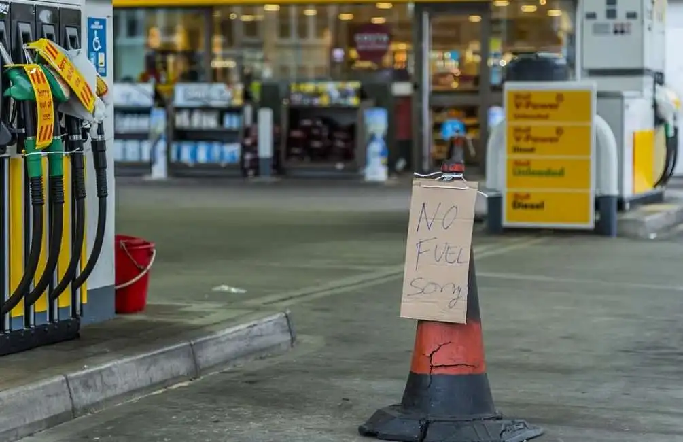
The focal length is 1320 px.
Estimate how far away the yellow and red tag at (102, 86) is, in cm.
752.0
